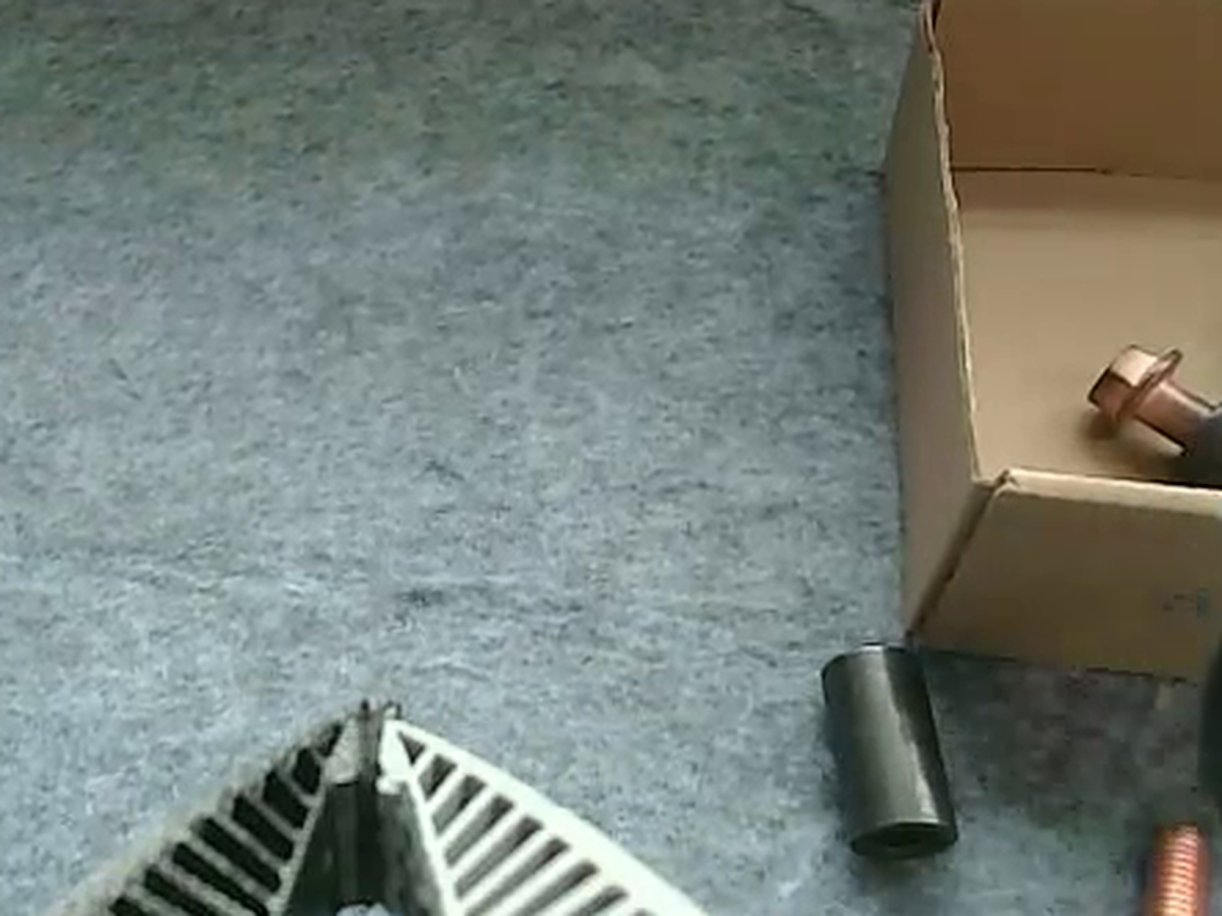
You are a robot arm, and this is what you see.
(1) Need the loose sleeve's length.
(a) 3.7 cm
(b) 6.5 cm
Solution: (a) 3.7 cm
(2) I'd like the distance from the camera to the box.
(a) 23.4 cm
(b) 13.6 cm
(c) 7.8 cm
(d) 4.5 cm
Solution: (a) 23.4 cm
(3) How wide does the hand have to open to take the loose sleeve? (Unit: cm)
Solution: 1.7 cm
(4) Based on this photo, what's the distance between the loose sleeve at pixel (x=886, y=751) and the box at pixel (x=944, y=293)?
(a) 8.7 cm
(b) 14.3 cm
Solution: (a) 8.7 cm
